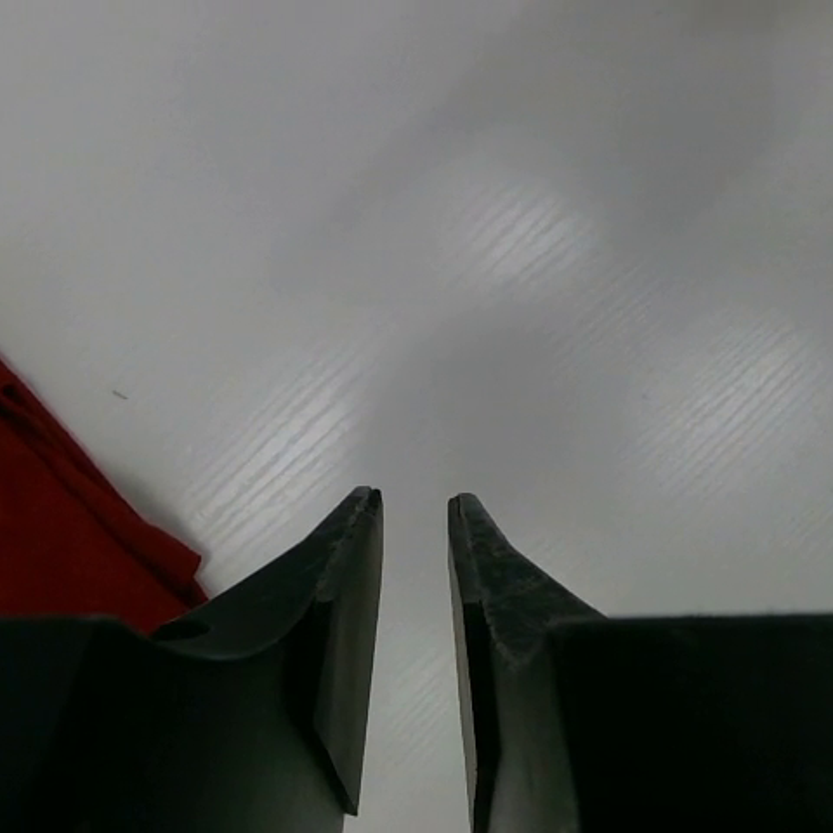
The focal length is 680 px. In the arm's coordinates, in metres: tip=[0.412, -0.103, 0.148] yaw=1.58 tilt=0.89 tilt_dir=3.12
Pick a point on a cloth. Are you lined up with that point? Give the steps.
Cloth: pixel (4, 521)
Going straight down, the gripper lands at: (414, 467)
Error right in the picture ≈ -0.150 m
Error up in the picture ≈ -0.018 m
Picture right, in the arm's axes = (cos(yaw), sin(yaw)) = (cos(1.58), sin(1.58)) = (-0.009, 1.000)
Picture up, in the arm's axes = (-sin(yaw), cos(yaw)) = (-1.000, -0.009)
Move = error right × picture right + error up × picture up = -0.150 × (-0.009, 1.000) + (-0.018) × (-1.000, -0.009) = (0.019, -0.150) m
Goal = tip + move = (0.412, -0.103) + (0.019, -0.150) = (0.431, -0.253) m
Distance to move = √(0.019² + (-0.150)²) = 0.151 m
Lined up (within 0.02 m)? 0.151 ≥ 0.02, so no
